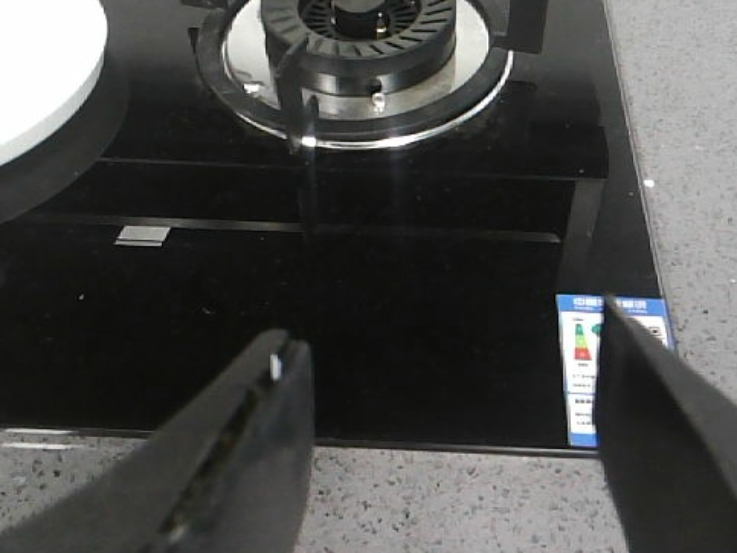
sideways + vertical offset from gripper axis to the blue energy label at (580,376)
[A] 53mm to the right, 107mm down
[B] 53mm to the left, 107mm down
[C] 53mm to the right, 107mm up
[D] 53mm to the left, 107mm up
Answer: A
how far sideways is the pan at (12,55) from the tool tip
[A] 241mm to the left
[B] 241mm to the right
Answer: A
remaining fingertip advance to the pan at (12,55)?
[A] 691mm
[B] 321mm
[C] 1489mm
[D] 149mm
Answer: B
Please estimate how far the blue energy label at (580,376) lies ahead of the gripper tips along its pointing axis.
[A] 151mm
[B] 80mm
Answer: A
